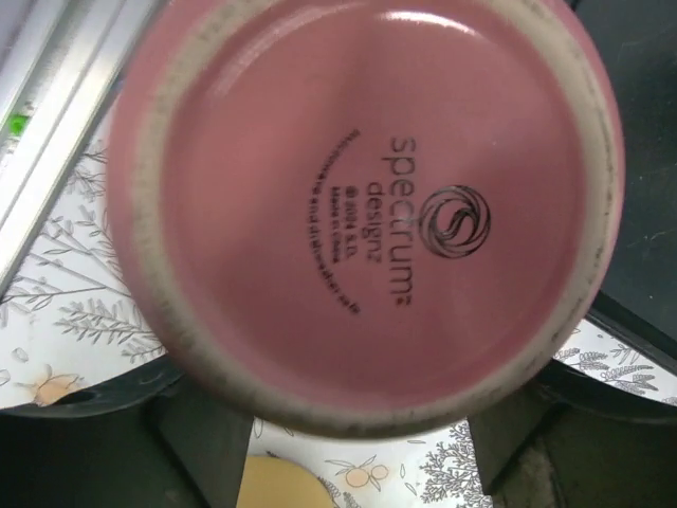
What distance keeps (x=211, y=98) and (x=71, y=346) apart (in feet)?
0.54

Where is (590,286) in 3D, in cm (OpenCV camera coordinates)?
(4.2, 0.5, 7.2)

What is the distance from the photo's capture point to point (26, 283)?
18.1 centimetres

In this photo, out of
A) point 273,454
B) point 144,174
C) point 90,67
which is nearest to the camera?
point 144,174

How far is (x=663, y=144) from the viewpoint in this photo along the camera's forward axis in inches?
7.47

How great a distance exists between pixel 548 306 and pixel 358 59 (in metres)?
0.05

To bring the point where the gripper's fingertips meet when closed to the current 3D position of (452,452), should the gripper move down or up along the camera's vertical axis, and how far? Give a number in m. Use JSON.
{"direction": "down", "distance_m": 0.077}

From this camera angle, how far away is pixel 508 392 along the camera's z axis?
0.08 metres

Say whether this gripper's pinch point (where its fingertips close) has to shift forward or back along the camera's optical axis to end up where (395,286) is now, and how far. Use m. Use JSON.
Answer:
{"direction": "back", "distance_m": 0.078}

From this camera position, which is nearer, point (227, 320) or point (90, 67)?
point (227, 320)

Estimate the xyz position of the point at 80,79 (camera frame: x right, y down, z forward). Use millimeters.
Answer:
(-92, -62, 168)

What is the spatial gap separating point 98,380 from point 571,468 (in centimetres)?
18.7

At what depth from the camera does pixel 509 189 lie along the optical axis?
70 mm

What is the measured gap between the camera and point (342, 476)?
216 mm

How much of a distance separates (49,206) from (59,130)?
28mm

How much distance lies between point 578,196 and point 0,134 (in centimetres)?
19.2

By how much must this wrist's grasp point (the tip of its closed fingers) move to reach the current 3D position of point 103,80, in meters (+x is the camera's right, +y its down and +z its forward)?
(-0.091, -0.082, 0.019)

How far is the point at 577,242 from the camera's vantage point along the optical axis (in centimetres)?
7.1

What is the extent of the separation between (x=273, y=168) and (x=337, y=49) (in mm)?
19

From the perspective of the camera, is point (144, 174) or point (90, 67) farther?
point (90, 67)

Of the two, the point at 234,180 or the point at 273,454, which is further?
the point at 273,454

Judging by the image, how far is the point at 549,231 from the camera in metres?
0.07

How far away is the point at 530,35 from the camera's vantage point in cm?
6.4

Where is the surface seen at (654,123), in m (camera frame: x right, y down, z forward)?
(0.137, -0.057, 0.187)

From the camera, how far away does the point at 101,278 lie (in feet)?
0.60

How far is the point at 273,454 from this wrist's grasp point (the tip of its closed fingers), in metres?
0.10

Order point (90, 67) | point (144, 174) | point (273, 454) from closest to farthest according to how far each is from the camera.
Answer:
point (144, 174)
point (90, 67)
point (273, 454)
